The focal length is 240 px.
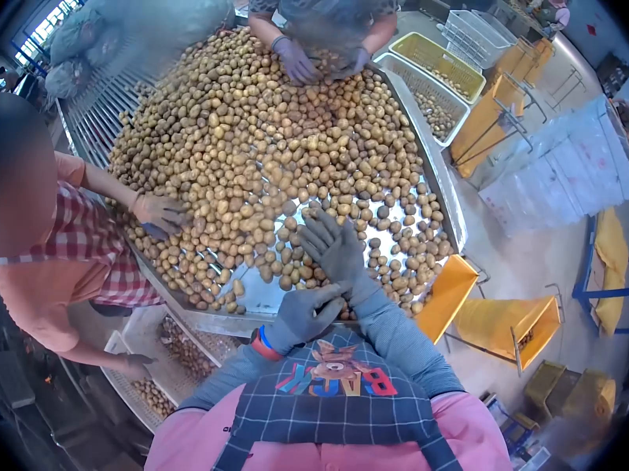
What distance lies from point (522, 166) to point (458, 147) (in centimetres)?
55.5

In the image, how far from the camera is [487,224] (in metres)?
1.525

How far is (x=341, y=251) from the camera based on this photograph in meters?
0.446

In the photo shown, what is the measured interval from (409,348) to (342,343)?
0.389 ft

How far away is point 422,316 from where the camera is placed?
0.952 metres

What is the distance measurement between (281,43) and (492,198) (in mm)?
1717

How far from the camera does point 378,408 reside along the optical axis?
21.0 cm

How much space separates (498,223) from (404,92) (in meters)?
1.464

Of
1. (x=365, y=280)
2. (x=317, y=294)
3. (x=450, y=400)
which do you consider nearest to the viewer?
(x=450, y=400)

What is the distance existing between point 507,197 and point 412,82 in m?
1.031

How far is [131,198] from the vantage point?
20.03 inches

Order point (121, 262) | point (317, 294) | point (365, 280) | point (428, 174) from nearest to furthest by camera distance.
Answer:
point (317, 294) → point (365, 280) → point (121, 262) → point (428, 174)

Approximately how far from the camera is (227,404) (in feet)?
0.747

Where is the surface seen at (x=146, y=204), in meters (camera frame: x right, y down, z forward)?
(-0.450, -0.079, 0.531)

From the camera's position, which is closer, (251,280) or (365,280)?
(365,280)

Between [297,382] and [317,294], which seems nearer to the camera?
[297,382]

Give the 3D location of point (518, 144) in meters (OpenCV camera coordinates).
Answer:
(1.687, -0.727, 1.343)

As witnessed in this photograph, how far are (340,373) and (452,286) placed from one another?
3.037ft

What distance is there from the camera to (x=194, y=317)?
565mm

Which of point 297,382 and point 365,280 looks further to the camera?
point 365,280

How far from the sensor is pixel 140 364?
1.659ft

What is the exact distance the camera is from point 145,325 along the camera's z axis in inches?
33.77

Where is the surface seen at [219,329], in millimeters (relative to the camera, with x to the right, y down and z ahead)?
(-241, 244, 557)
